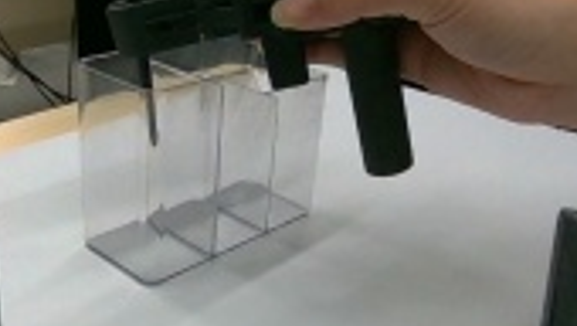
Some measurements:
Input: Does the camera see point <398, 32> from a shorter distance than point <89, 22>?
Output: Yes
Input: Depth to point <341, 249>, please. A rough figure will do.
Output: The camera is separated from point <341, 249> by 42 centimetres.
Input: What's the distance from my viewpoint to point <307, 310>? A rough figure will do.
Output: The range from the camera to point <307, 310> is 36 centimetres.
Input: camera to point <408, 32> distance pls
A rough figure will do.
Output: The z-distance from the camera to point <408, 32> is 34 centimetres.
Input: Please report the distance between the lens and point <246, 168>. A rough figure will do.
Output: From the viewpoint of this photo, point <246, 168> is 38 centimetres away.
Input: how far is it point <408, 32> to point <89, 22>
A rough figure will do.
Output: Point <89, 22> lies at a distance from point <408, 32> of about 133 centimetres.
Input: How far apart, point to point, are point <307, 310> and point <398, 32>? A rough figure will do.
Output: As the crow flies, point <307, 310> to point <398, 32> is 14 centimetres.
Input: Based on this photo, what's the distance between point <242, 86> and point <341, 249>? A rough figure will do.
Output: The 3D distance between point <242, 86> and point <341, 249> comes to 11 centimetres.
